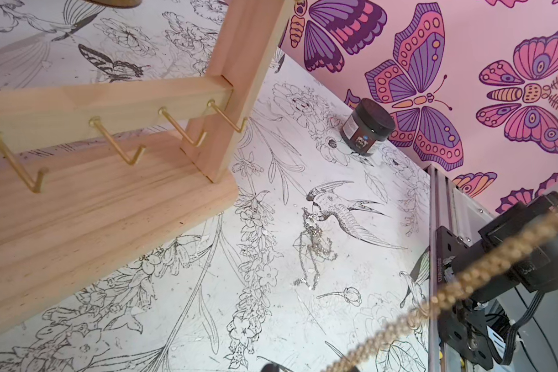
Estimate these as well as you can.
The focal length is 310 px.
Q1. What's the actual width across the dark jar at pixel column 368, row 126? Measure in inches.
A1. Looks like 3.0 inches.

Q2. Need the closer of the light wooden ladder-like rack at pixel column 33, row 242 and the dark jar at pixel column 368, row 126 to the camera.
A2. The light wooden ladder-like rack is closer.

